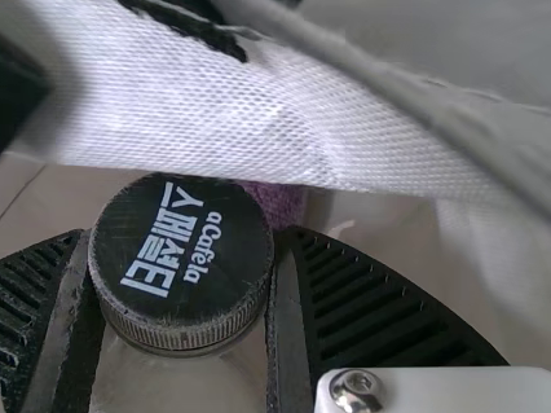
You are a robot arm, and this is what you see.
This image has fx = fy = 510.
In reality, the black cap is 3.5 centimeters wide.
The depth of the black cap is 10.2 centimeters.
